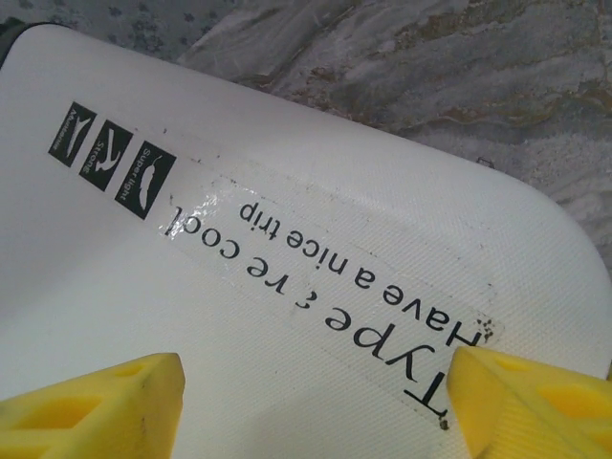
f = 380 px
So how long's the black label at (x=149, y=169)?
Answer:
It measures roughly 1.2 in.
